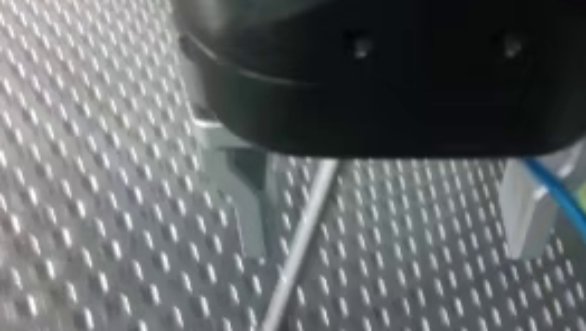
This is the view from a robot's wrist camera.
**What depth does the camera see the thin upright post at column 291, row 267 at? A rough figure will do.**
About 25cm.

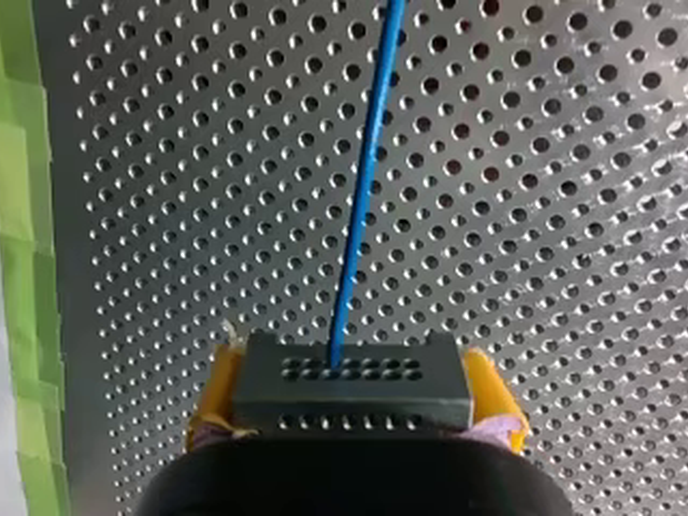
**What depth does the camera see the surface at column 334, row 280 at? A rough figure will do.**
About 40cm.

